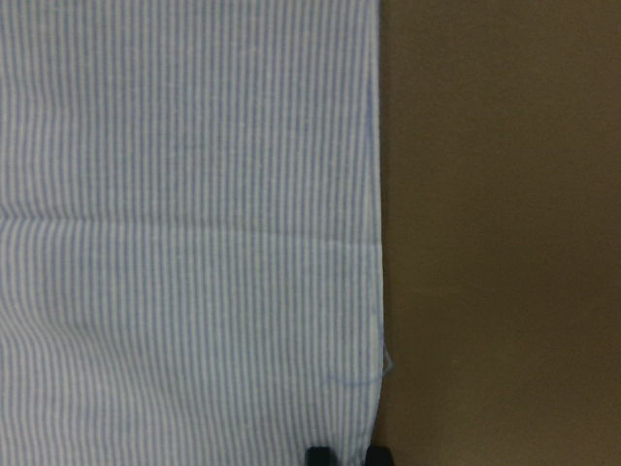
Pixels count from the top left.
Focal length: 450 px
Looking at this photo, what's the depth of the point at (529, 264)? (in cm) 14.1 centimetres
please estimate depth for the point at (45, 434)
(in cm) 14.7 centimetres
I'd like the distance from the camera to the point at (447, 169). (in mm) 137 millimetres
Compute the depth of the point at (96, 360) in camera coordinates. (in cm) 14.3 centimetres
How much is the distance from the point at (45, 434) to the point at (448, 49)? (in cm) 17.7 centimetres
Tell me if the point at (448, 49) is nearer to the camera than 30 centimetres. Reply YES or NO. YES
